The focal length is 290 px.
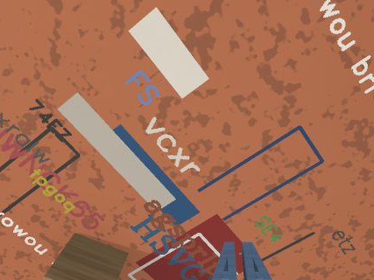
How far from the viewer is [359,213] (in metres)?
0.18

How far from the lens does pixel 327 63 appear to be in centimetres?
14.5

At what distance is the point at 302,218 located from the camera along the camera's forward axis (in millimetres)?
183

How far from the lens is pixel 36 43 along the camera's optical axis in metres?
0.16

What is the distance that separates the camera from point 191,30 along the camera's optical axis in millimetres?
148

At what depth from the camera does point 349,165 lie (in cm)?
16.5

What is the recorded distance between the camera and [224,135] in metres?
0.17

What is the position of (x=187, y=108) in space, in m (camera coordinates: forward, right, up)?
(0.164, 0.001, 0.018)

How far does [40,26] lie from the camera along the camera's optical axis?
15.7cm

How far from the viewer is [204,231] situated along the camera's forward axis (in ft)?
0.64
